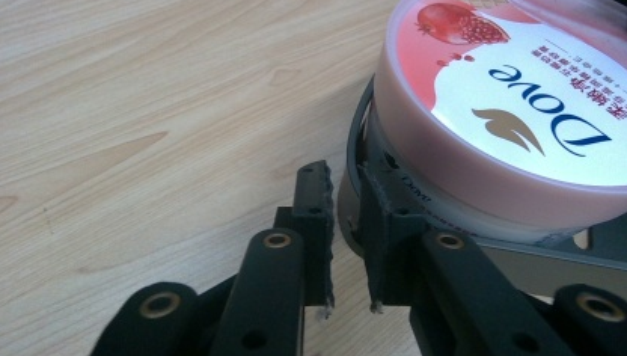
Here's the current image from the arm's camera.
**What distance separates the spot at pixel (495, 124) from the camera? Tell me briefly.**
From the viewpoint of this photo, the spot at pixel (495, 124) is 8.5 cm away.

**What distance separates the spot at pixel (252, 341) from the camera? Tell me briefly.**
From the viewpoint of this photo, the spot at pixel (252, 341) is 4.7 cm away.

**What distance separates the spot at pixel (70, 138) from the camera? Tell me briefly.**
From the viewpoint of this photo, the spot at pixel (70, 138) is 16.7 cm away.

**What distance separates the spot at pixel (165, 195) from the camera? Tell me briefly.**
From the viewpoint of this photo, the spot at pixel (165, 195) is 15.2 cm away.

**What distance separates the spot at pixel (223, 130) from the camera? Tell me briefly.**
From the viewpoint of this photo, the spot at pixel (223, 130) is 17.3 cm away.

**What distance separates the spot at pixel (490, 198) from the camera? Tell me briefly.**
From the viewpoint of this photo, the spot at pixel (490, 198) is 8.8 cm away.

